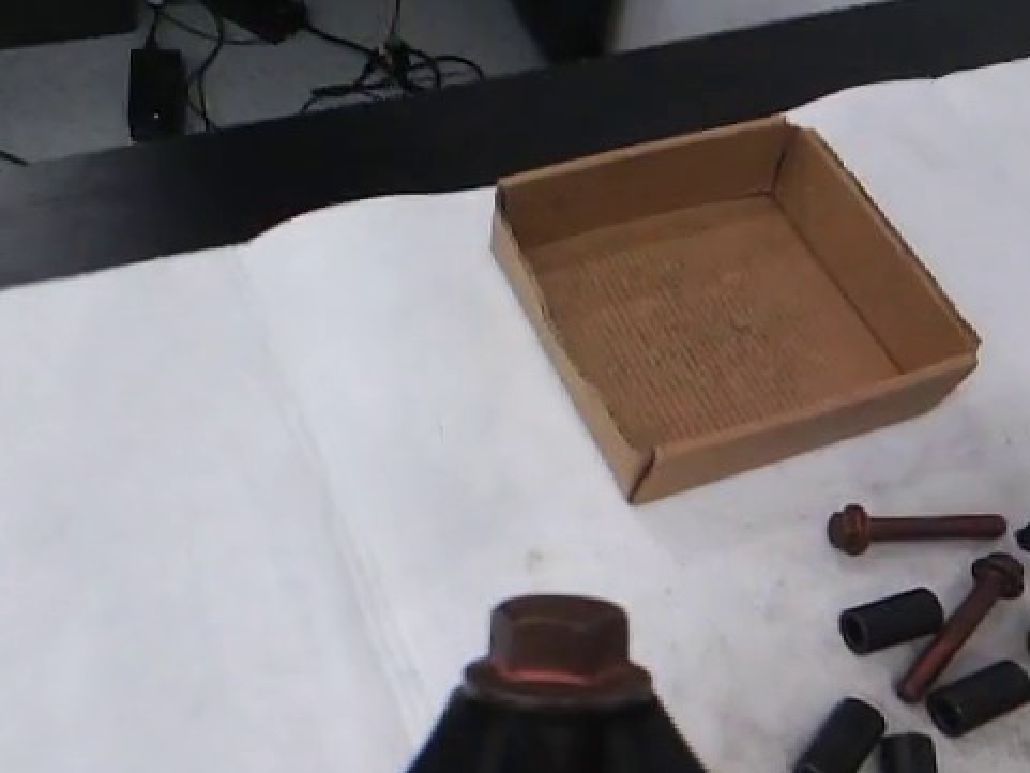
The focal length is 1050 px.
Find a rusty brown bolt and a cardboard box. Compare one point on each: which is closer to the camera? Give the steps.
Rusty brown bolt: pixel (853, 527), depth ≈ 40.8 cm
Cardboard box: pixel (729, 307), depth ≈ 48.2 cm
Comparison: 40.8 < 48.2
Closer to the camera: rusty brown bolt
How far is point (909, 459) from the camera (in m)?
0.448
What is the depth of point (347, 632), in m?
0.375
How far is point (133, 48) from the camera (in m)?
1.712
